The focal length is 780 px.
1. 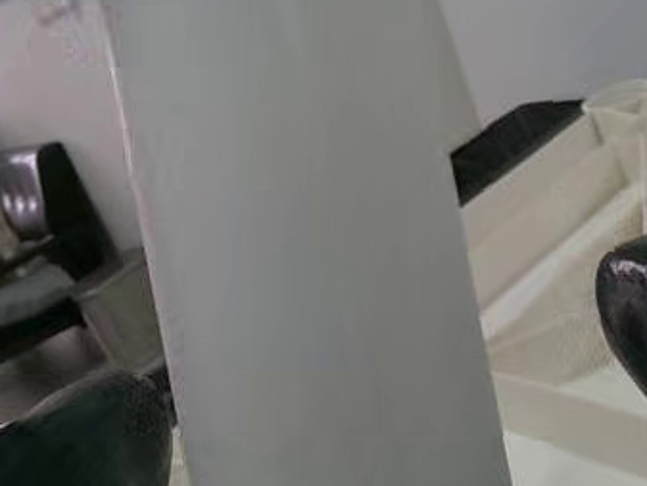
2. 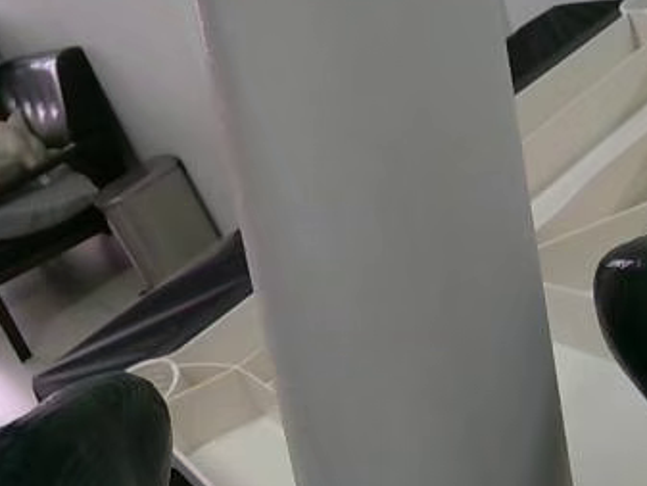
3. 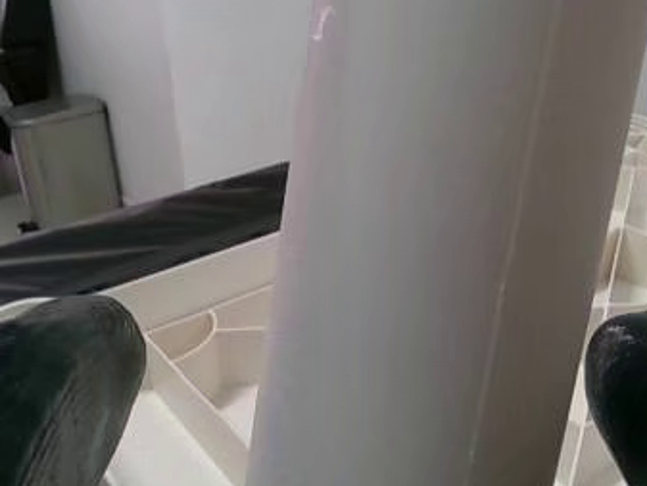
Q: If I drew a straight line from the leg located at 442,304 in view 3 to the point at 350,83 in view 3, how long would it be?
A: 0.025 m
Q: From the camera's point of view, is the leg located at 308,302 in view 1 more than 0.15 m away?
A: no
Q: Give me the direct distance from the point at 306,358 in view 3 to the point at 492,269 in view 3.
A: 0.023 m
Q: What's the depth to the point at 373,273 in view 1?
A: 0.083 m
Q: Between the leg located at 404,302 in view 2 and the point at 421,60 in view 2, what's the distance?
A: 0.026 m
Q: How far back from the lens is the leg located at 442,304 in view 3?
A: 0.081 m
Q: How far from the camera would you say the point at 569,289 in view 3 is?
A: 0.086 m
